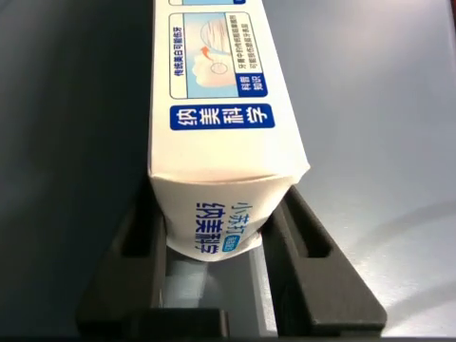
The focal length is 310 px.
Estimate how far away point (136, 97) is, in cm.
18.3
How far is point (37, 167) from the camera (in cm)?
16.1
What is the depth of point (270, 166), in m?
0.076
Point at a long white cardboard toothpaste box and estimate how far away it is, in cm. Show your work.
Position in the image: (227, 161)
Edges: (150, 130), (297, 130)
Size in the image = 297 - 150 = 147 px
Real size ≈ 3.8 cm
Depth = focal length · real size / size in the image = 310 · 3.8 / 147 = 8.0 cm
